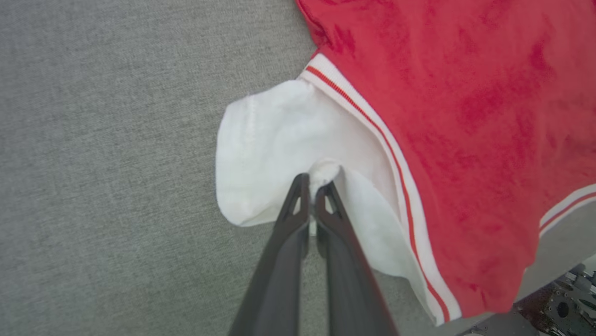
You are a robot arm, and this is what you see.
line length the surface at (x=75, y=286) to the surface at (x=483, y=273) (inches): 8.8
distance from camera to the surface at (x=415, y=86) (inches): 6.1
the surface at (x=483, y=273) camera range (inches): 6.0
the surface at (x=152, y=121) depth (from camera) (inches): 5.2
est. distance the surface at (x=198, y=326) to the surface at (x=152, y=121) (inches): 4.3
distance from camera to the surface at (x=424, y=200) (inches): 5.8
